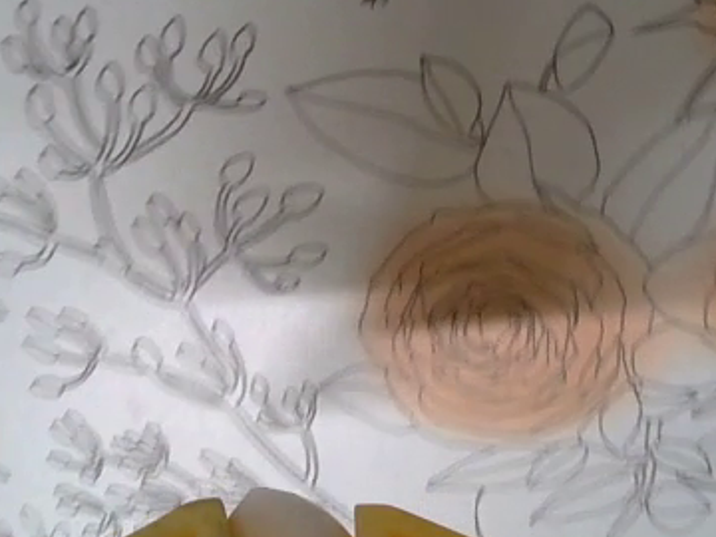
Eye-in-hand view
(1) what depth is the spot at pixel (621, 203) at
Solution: 10 cm
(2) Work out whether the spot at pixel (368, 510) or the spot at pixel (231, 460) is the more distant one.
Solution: the spot at pixel (231, 460)
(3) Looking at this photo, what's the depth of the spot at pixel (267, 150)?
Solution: 10 cm
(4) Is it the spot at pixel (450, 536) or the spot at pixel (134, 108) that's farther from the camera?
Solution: the spot at pixel (134, 108)
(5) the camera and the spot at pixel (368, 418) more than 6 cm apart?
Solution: yep
